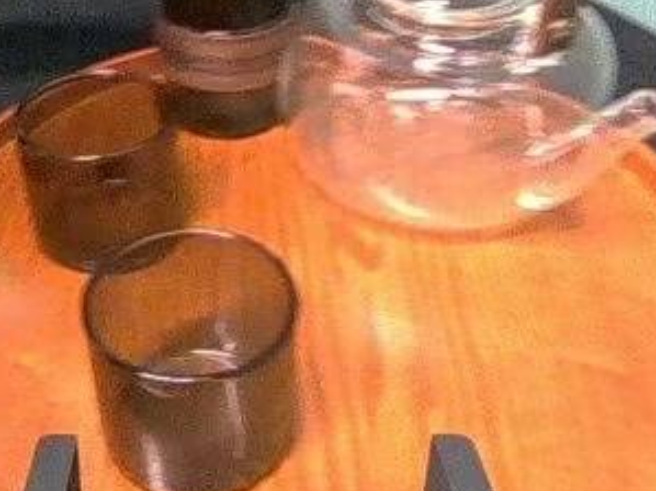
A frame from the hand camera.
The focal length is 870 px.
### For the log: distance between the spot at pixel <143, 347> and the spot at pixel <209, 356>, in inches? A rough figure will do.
roughly 1 in

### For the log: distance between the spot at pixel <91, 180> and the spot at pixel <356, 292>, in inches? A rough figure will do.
roughly 4 in

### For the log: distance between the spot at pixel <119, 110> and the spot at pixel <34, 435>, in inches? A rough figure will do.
roughly 6 in

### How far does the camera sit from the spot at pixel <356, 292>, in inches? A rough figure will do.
roughly 14 in

